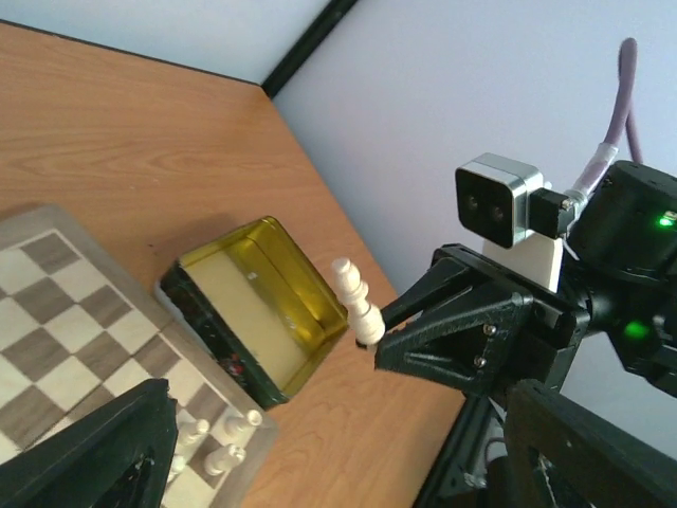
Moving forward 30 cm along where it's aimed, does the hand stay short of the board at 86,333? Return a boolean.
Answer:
False
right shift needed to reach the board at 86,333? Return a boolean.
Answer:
False
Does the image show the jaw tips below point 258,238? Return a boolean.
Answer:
True
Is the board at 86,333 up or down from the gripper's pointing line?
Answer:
Down
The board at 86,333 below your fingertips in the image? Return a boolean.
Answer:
False
